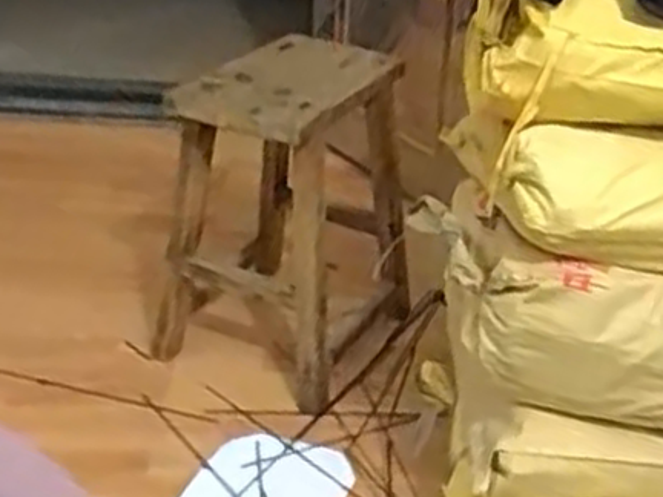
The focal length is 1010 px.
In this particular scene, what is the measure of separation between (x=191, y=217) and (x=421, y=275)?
50.9 centimetres

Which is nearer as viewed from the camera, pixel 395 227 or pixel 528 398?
pixel 528 398

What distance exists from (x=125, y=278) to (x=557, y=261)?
1.46m

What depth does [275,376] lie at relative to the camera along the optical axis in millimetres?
1909

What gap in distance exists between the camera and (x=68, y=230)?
259.4 centimetres

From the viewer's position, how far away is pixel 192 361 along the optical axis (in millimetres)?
2019

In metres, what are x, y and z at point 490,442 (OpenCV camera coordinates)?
(0.203, 0.245, 1.263)

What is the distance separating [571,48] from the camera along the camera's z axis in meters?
1.10

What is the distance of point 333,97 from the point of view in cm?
174.1

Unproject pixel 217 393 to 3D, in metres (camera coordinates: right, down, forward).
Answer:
(-0.202, 0.267, 1.919)

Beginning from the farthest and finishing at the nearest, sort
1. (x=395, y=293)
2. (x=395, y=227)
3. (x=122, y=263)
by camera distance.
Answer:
1. (x=122, y=263)
2. (x=395, y=293)
3. (x=395, y=227)

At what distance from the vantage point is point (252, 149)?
2.54 metres

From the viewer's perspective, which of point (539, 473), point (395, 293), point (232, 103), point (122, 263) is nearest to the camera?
point (539, 473)

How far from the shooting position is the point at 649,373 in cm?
115.9

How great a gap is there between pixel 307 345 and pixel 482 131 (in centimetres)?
62.9

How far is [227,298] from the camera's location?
2.15 metres

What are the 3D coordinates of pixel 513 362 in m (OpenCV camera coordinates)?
(0.222, 0.138, 1.204)

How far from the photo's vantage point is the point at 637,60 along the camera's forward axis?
1.10 m

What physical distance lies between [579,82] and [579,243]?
182 mm

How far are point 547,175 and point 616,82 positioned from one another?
0.425 ft

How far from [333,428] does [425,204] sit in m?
0.47

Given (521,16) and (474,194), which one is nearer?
(521,16)

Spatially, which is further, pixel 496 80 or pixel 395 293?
pixel 395 293
